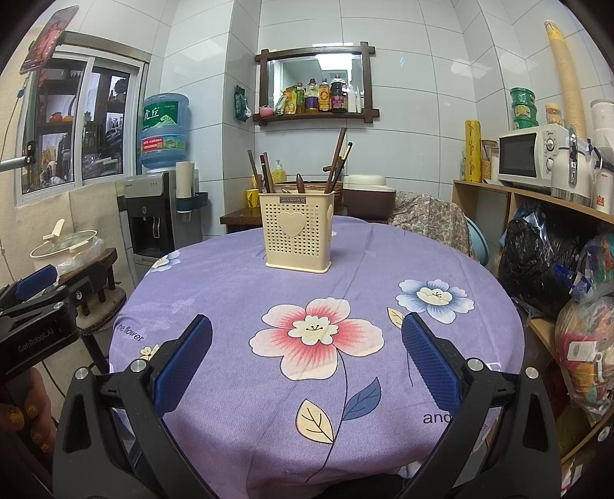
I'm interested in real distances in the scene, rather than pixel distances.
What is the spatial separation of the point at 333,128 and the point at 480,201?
1.02m

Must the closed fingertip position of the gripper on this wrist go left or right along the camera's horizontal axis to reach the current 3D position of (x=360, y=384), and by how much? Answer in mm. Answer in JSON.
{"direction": "right", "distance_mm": 52}

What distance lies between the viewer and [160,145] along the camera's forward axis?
878 millimetres

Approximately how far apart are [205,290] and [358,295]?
0.872 ft

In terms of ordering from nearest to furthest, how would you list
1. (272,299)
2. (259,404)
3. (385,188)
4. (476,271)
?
1. (259,404)
2. (272,299)
3. (476,271)
4. (385,188)

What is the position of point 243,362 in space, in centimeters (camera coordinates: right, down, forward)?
(-7.1, 12.8, 23.6)

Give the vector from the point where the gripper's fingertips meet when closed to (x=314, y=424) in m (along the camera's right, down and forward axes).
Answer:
(0.005, 0.114, 0.032)

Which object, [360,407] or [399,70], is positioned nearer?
[360,407]

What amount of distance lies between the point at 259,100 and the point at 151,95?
0.71m

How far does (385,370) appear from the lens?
21.8 cm

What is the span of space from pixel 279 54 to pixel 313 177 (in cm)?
88.8

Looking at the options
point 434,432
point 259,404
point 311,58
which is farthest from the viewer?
point 311,58

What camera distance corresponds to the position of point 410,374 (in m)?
0.21

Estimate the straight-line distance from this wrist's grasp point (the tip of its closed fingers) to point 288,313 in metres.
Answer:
0.21

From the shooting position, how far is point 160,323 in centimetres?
28.7

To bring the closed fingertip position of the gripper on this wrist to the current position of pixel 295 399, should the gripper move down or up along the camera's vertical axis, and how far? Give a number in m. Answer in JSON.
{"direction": "down", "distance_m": 0.106}

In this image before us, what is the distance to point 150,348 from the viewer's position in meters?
0.23

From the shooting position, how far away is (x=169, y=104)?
2.720ft

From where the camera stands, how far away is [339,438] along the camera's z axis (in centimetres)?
14.5

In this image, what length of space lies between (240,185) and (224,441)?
1.29 m

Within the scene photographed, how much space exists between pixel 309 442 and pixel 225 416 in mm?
78

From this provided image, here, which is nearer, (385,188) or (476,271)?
(476,271)

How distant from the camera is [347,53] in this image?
109.8 centimetres

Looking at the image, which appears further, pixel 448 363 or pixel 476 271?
pixel 476 271

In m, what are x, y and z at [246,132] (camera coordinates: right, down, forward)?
(-0.366, -0.695, 1.277)

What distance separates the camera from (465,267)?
447mm

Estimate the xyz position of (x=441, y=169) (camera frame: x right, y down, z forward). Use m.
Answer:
(0.825, -0.484, 1.232)
